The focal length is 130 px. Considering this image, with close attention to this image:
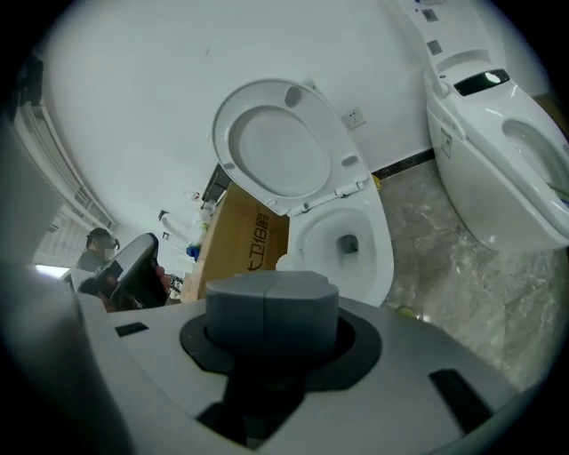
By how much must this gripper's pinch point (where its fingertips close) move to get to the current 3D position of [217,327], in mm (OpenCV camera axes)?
(-26, -3, -55)

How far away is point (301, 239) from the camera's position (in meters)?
0.540

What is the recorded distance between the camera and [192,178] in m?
0.823

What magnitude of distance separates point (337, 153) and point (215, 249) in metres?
0.531

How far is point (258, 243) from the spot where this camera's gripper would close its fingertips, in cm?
56.6

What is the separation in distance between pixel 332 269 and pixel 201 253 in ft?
2.025

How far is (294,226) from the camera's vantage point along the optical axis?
557 millimetres

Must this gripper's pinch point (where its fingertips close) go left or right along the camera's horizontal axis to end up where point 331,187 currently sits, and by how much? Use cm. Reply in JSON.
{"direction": "right", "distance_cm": 15.4}

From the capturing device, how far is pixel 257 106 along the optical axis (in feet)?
0.749

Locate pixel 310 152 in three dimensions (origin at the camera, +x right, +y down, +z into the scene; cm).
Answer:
(6.7, -18.5, 31.5)

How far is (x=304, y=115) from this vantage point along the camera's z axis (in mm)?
233

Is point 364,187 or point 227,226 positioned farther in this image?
point 227,226

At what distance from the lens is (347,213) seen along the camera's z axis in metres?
0.460

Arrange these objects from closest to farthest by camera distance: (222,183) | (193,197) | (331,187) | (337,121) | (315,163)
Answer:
(337,121) < (315,163) < (331,187) < (222,183) < (193,197)

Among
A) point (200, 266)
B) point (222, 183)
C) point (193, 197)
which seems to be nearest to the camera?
point (200, 266)

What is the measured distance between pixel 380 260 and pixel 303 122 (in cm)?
36.7

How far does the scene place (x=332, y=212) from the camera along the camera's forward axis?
0.479 metres

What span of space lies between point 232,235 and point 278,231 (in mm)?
280

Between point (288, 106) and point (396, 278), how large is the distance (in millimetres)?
770

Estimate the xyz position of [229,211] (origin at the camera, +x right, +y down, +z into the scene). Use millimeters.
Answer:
(-252, -59, 591)

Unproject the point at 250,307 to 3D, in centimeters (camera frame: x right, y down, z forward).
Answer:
(-1.5, 3.6, 5.2)

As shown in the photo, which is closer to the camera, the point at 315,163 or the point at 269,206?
the point at 315,163

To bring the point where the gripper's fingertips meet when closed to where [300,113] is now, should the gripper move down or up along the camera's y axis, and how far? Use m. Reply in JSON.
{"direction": "up", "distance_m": 0.285}

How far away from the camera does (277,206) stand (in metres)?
0.517

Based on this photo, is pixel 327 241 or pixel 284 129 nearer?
pixel 284 129

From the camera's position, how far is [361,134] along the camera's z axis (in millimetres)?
503

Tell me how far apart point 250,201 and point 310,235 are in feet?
1.198
